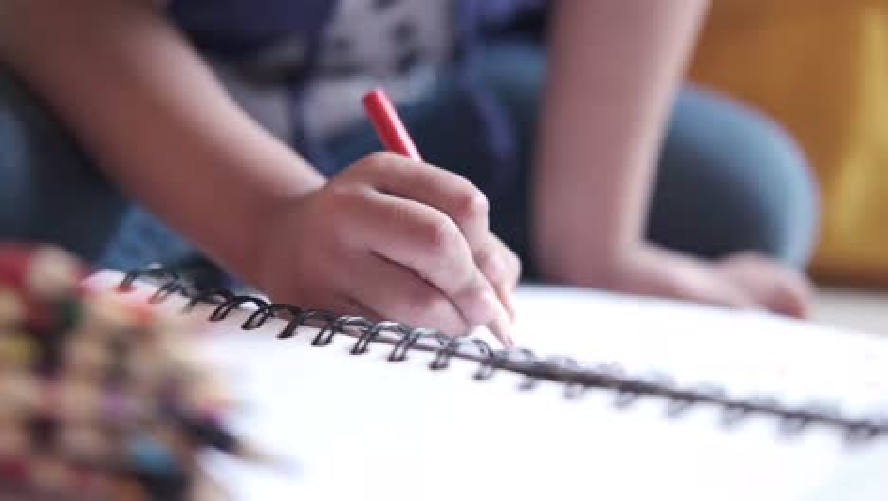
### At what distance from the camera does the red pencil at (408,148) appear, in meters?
Depth: 0.617 m.

